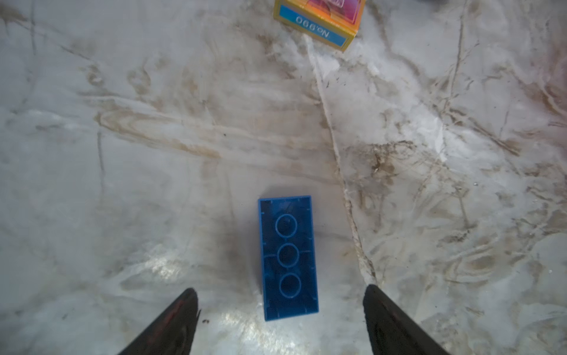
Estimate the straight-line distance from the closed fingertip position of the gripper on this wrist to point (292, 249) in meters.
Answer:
0.030

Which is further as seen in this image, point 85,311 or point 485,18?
point 485,18

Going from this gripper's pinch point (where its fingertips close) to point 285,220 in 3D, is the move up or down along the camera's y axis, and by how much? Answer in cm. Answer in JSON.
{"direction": "up", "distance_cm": 3.3}

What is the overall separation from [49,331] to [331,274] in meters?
0.172

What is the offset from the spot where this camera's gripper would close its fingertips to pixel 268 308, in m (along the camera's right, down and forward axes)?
(-0.006, 0.012, 0.017)

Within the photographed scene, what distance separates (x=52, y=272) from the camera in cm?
11.5

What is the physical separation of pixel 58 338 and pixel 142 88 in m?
0.147

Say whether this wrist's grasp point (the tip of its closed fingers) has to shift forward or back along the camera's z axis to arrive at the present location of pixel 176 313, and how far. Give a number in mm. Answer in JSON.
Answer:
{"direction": "back", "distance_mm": 17}

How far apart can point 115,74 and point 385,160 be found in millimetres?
195

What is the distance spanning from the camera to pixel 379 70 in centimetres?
15.8

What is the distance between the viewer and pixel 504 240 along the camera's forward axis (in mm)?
167

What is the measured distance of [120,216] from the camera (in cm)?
12.2

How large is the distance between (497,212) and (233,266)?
22.0 centimetres

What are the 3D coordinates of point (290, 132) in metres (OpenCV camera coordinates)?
(0.008, -0.037, 0.143)

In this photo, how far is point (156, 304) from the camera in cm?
12.2

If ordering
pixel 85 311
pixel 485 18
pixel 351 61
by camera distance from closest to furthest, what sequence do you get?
pixel 85 311 → pixel 351 61 → pixel 485 18

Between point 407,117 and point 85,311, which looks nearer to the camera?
point 85,311

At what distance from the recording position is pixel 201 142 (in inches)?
5.21

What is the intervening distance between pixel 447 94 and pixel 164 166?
228 millimetres

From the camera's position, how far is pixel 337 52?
0.153 metres

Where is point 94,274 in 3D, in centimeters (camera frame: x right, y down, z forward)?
(-11.1, 4.8, 11.8)

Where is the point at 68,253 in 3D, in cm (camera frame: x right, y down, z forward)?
(-12.5, 3.6, 11.7)

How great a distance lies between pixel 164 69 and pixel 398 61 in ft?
0.579

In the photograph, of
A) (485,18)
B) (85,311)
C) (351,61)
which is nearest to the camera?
(85,311)

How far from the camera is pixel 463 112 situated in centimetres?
16.8

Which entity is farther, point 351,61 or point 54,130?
point 351,61

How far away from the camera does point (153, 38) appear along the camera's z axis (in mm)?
131
